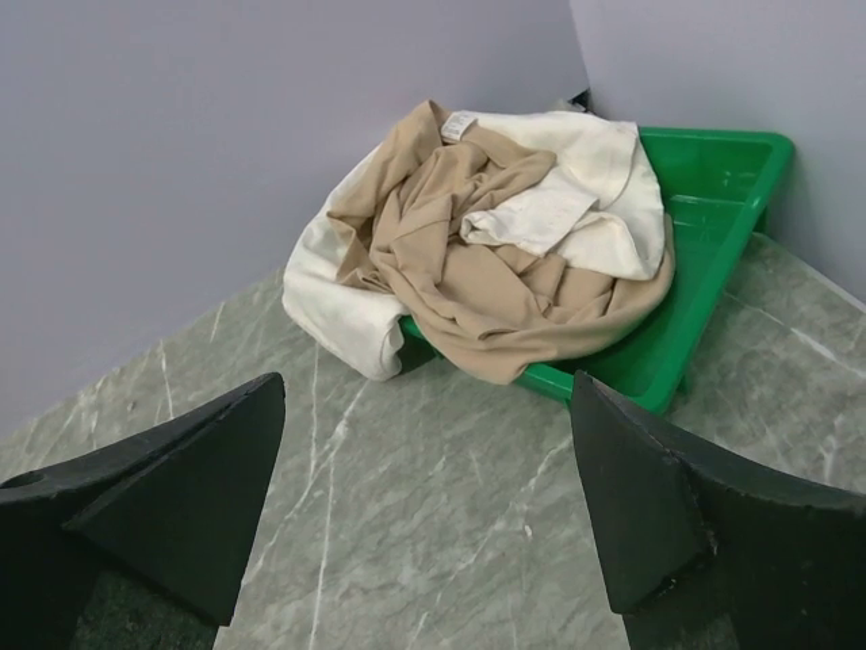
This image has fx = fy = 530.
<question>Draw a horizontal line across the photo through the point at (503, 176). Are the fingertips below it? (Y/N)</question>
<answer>Y</answer>
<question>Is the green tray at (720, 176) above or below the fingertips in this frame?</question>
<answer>above</answer>
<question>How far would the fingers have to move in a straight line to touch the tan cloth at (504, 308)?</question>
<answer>24.7 centimeters</answer>
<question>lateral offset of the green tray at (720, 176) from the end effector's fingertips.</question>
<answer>right 22.2 centimeters</answer>
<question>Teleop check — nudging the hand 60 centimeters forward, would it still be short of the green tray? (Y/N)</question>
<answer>N</answer>
